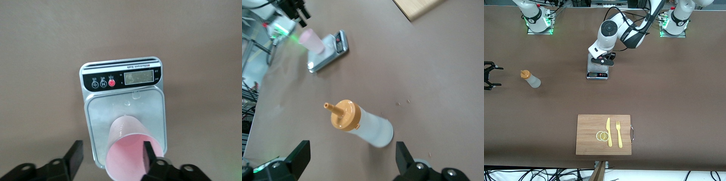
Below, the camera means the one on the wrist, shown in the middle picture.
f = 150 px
The approach-axis offset between the TCP and the bottle @ x=366, y=126 is 10.4 centimeters.
For alignment with the bottle @ x=366, y=126, the direction of travel is right.
